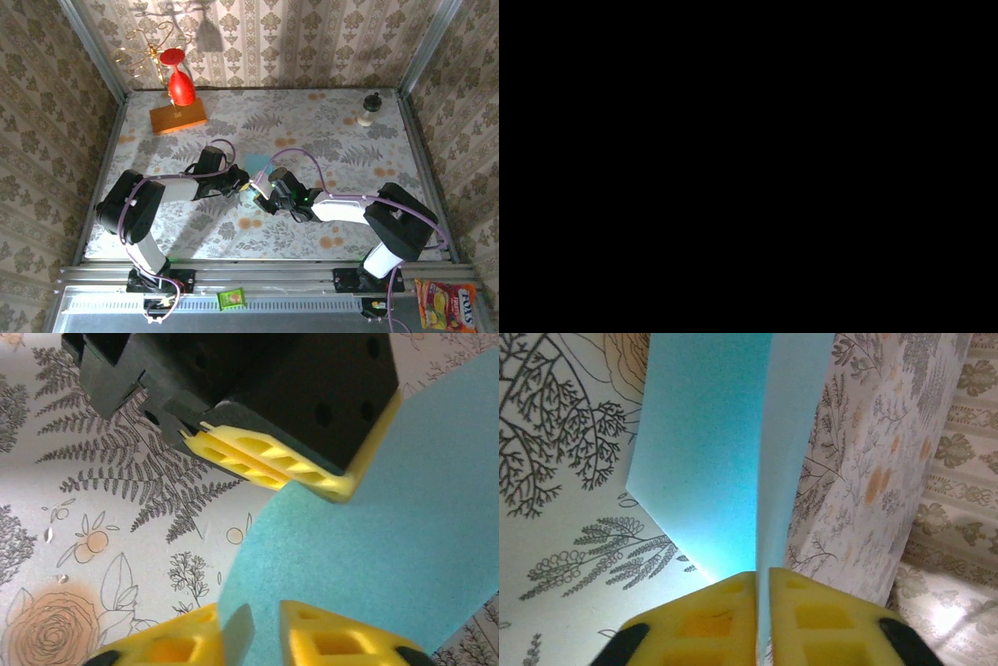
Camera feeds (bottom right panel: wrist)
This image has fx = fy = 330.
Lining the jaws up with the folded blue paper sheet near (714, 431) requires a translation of 1 cm left and 4 cm up.
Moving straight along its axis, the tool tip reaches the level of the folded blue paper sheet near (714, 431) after 2 cm.
